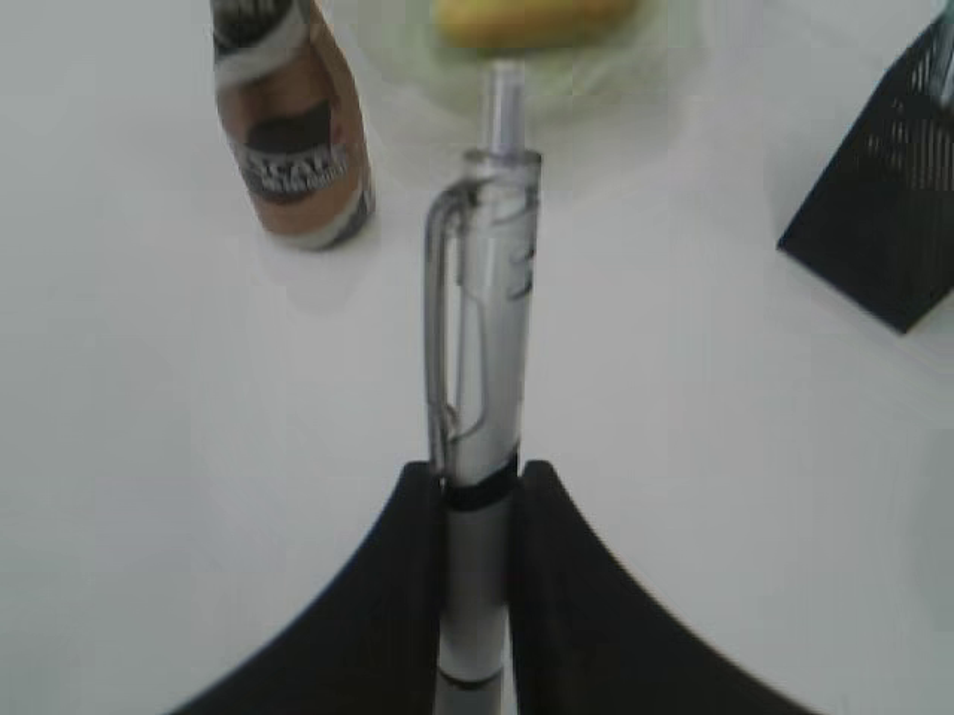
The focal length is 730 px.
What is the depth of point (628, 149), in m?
0.396
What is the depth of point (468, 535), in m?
0.109
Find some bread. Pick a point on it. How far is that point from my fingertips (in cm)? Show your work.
Where the fingertips would meet: pixel (472, 483), depth ≈ 12.1 cm
Bread: pixel (468, 23), depth ≈ 38.7 cm
Ahead = object depth - fingertip depth = 38.7 - 12.1 = 26.6 cm
Right of the fingertips ≈ -0.5 cm
Down from the fingertips ≈ -18.7 cm
Straight-line distance = sqrt(ahead^2 + right^2 + down^2) = sqrt(26.6^2 + (-0.5)^2 + (-18.7)^2) = 32.5 cm
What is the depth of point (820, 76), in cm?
42.3
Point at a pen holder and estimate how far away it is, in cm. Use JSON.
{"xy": [872, 230], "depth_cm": 32.2}
